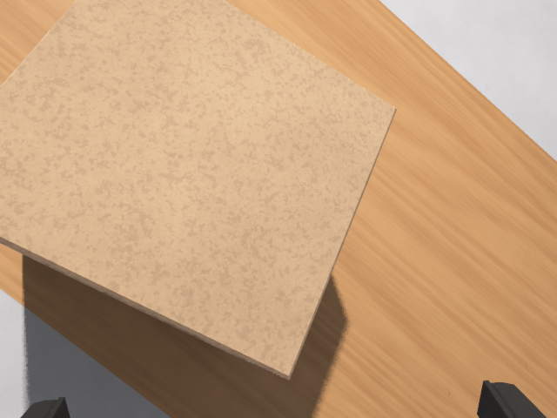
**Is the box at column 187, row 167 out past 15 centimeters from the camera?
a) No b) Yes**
a

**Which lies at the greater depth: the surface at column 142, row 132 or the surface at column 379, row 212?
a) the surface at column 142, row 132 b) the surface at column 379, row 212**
b

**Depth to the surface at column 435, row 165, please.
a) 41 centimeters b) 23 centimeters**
b

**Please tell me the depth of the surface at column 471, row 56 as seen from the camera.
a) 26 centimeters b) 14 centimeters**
a

